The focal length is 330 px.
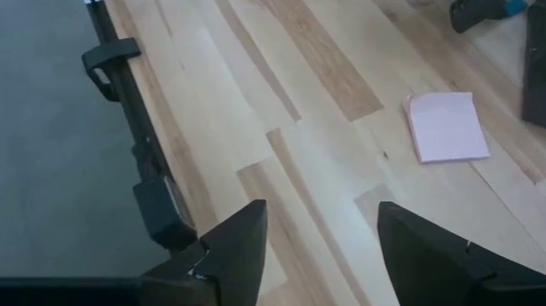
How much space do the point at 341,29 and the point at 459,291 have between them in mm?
397

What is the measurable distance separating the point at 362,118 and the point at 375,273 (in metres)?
0.160

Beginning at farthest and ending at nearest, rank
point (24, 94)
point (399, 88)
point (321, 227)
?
point (24, 94) → point (399, 88) → point (321, 227)

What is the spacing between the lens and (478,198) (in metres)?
0.305

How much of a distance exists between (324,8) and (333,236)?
30.0 cm

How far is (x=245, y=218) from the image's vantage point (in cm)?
8.9

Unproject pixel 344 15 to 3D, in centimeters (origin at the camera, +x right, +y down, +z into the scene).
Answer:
(9.3, -18.0, 42.1)

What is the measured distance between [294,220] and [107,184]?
107.0cm

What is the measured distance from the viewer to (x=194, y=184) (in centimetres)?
31.0

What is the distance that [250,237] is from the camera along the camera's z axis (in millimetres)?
81

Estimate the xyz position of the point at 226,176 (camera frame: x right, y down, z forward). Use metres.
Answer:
(-0.044, 0.023, 0.314)

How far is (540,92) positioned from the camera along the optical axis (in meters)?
0.356

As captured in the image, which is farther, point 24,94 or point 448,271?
point 24,94

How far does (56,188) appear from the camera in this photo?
1.171m

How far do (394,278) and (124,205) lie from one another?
3.904ft

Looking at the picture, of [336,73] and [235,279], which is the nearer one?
[235,279]

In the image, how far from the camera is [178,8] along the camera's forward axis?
42.1 centimetres

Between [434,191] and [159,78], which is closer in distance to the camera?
[434,191]

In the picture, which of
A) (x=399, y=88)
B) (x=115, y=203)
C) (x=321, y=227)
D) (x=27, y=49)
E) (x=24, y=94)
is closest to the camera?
(x=321, y=227)

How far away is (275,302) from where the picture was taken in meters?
0.263

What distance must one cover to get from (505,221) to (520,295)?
0.312 m

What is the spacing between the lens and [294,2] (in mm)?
430

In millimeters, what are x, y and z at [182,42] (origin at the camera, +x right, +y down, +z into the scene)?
(-106, -131, 393)
